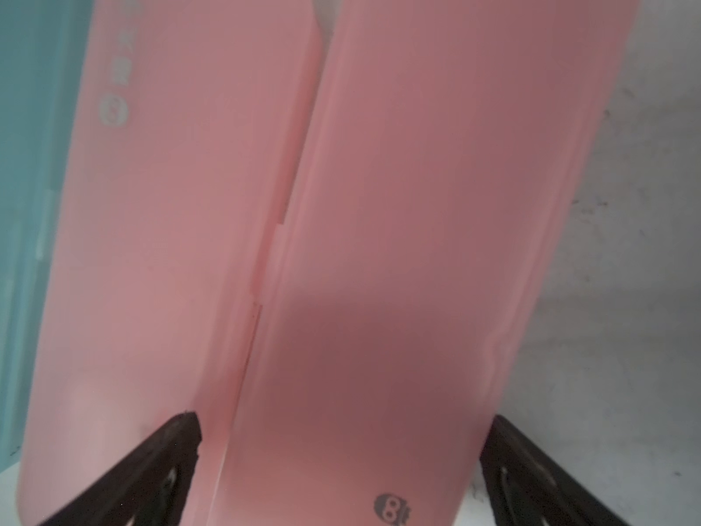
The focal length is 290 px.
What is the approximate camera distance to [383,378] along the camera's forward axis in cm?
8.6

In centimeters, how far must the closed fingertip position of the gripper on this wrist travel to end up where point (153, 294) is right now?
7.5

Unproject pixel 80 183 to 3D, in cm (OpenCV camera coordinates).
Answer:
(-9.4, -2.6, 9.9)

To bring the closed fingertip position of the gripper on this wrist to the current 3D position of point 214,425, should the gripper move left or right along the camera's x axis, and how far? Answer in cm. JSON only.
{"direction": "left", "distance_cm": 4.2}

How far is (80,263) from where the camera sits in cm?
10.0

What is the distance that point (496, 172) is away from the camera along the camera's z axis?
0.084m

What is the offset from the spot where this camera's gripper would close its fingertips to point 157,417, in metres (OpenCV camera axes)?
(-0.062, -0.002, 0.002)

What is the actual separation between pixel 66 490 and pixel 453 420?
14.0cm

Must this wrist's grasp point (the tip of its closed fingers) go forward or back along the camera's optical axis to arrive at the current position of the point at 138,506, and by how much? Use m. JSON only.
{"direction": "back", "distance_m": 0.028}

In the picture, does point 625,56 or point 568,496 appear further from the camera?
point 625,56

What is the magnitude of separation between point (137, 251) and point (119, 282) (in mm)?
12

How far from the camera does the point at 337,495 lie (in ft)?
0.297

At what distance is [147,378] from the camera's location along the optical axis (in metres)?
0.097

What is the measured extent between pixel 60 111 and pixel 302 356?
0.392 ft

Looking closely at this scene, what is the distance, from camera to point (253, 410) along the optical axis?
0.301ft

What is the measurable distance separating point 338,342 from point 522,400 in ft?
0.213

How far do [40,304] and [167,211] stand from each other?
7.1cm

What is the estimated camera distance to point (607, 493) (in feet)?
0.321

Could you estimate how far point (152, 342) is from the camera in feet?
0.316

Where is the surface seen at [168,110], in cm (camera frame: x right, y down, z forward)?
(-6.0, -4.6, 9.4)

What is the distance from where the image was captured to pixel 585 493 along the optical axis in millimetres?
68

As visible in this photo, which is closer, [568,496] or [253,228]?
[568,496]

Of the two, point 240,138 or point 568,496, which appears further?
point 240,138

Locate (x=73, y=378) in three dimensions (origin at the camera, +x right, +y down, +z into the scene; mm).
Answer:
(-99, 39, 102)
